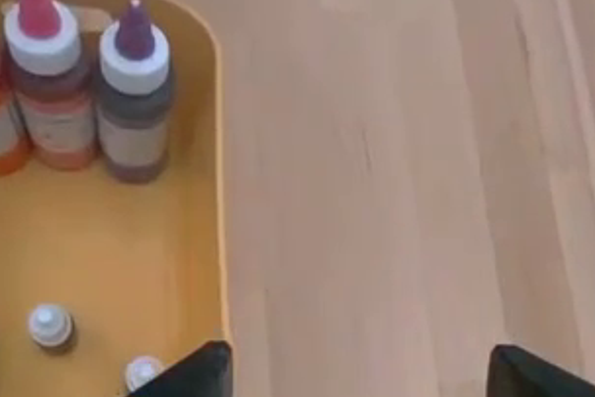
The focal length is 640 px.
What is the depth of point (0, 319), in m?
0.304
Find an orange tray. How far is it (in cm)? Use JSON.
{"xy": [75, 239], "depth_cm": 32.4}
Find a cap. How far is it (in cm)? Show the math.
Location: (40, 22)
Edge pixels: (13, 57), (64, 6)
Size in the image = √((64 − 13)² + (57 − 6)²) = 72 px
True size ≈ 2.9 cm
Depth = focal length × true size / size in the image = 640 × 2.9 / 72 = 25.8 cm
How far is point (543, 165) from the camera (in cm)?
41.0
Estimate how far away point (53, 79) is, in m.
0.259
